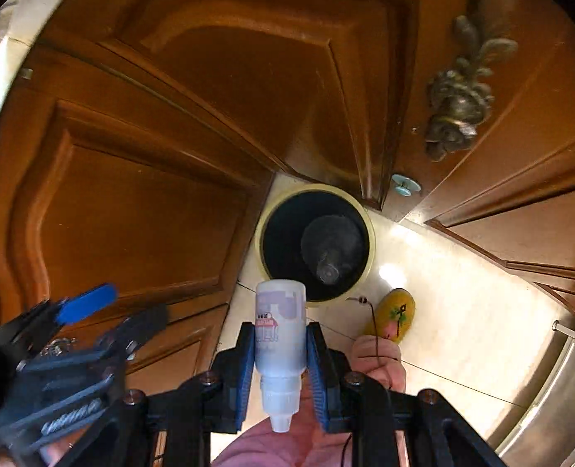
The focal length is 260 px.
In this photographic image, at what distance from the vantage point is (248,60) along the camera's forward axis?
16.0 centimetres

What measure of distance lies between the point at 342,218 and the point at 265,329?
0.620m

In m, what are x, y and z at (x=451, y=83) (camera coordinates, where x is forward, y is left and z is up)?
(0.089, -0.079, 0.076)

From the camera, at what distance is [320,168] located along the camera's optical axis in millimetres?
458

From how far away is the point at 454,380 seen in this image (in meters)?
0.564

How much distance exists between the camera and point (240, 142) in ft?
1.530

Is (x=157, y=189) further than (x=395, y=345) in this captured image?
No

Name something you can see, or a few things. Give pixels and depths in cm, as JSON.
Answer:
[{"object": "bin", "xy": [368, 264], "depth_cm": 45.3}, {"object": "small white plastic bottle", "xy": [281, 331], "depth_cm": 10.5}]

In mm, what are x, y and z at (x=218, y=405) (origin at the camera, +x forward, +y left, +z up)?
(65, 22, -54)

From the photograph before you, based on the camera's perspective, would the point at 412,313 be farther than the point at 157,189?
Yes

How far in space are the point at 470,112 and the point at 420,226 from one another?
1.949ft

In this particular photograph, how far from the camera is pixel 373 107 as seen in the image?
16.4 cm

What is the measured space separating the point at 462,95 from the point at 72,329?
48.2 centimetres

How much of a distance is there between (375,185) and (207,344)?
25.18 inches

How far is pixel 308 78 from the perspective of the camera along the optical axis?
0.534 ft

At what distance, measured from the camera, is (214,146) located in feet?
1.468

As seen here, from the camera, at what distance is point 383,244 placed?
0.659 m

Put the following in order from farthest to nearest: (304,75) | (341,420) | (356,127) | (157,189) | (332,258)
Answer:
1. (332,258)
2. (157,189)
3. (356,127)
4. (304,75)
5. (341,420)
